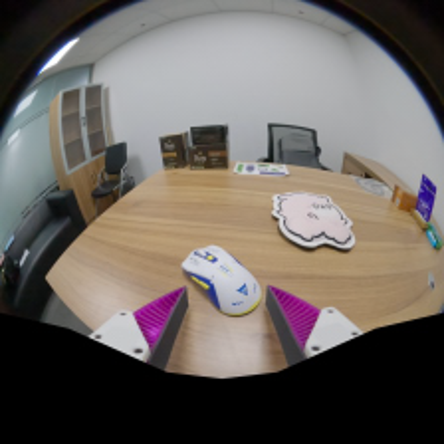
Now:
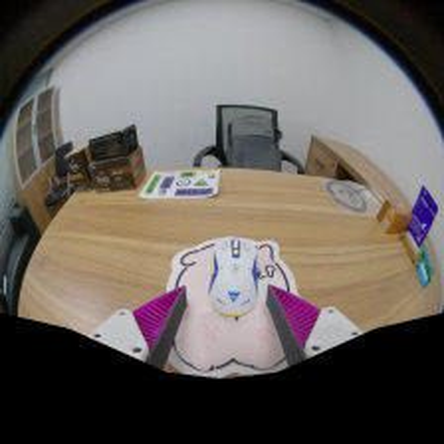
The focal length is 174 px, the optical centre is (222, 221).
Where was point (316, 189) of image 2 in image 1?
[349, 180]
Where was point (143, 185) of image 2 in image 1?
[233, 167]
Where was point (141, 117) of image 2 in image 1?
hidden
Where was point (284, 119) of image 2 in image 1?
[321, 139]
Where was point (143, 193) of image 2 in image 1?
[235, 171]
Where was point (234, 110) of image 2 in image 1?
[282, 128]
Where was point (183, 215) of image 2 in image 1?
[270, 182]
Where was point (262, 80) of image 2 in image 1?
[302, 103]
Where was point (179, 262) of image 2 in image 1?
[277, 198]
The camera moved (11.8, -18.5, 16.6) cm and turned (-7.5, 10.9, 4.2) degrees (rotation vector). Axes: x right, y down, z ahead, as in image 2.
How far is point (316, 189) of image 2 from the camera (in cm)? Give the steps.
In image 1: (349, 180)
Lens distortion: too large to triangulate
Depth ~ 45.4 cm
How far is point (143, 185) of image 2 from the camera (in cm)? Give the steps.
In image 1: (233, 167)
Lens distortion: too large to triangulate
Depth ~ 44.3 cm
